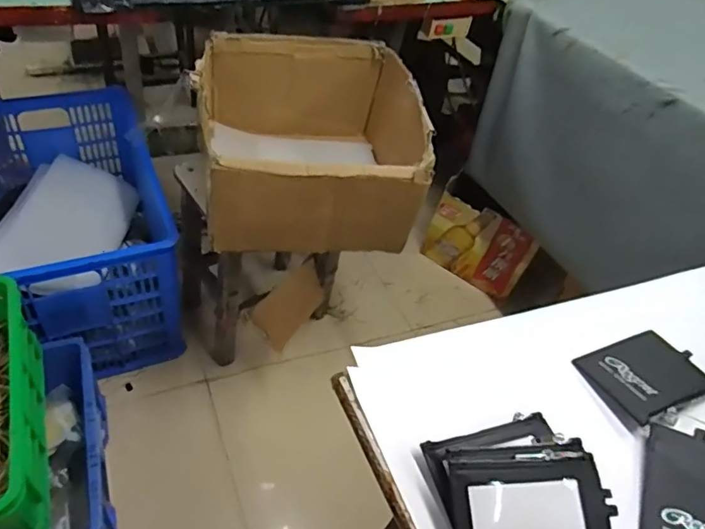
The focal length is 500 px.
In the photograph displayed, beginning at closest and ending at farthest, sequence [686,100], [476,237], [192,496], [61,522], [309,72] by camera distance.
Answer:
1. [61,522]
2. [686,100]
3. [309,72]
4. [192,496]
5. [476,237]

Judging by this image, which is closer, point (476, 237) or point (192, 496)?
point (192, 496)

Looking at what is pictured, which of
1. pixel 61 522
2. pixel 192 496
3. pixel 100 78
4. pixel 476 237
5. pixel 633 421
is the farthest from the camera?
pixel 100 78

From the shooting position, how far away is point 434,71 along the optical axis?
1994mm

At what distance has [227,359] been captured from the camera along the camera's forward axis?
1.274 meters

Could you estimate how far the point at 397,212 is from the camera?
91.7 centimetres

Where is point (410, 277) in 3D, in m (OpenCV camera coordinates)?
(0.184, 0.043, 1.745)

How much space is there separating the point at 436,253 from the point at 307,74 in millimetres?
805

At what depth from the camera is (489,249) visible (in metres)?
1.593

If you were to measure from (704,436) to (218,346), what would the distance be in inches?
39.96

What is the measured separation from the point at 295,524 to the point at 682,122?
119.5 centimetres

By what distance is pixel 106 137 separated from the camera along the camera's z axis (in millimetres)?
1454

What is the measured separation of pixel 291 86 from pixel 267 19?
54.7 cm

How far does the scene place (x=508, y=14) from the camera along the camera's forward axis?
131.8 centimetres

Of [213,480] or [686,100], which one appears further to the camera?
[213,480]

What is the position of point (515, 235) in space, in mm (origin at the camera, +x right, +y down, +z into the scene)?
(457, -83, 1538)

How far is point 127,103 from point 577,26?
1.186 meters

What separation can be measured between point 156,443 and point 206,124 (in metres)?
0.853

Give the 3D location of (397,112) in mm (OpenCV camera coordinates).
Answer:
(87, -315, 1077)

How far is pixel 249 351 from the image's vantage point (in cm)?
130.4

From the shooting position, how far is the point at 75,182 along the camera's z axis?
1.311m

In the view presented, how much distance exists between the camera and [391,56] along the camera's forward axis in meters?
1.119
